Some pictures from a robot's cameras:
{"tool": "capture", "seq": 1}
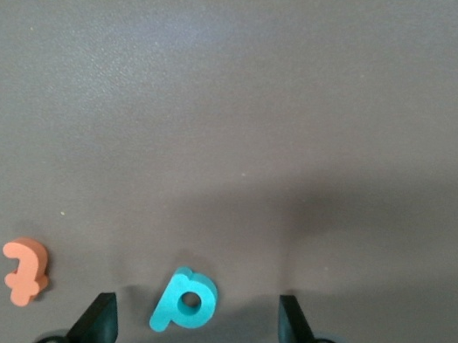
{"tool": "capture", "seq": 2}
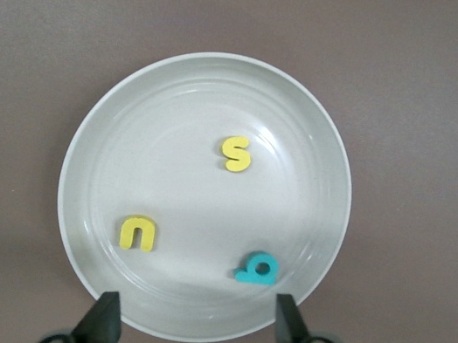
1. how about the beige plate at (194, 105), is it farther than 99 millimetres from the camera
yes
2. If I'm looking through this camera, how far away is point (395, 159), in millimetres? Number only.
277
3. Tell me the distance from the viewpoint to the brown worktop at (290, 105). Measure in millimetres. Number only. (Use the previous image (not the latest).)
151
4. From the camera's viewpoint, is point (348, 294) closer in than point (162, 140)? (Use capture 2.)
no
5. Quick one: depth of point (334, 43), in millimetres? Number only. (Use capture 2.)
254
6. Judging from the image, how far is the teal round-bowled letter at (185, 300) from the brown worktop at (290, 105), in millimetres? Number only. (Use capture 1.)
103
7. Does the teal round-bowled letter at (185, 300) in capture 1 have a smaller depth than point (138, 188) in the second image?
yes
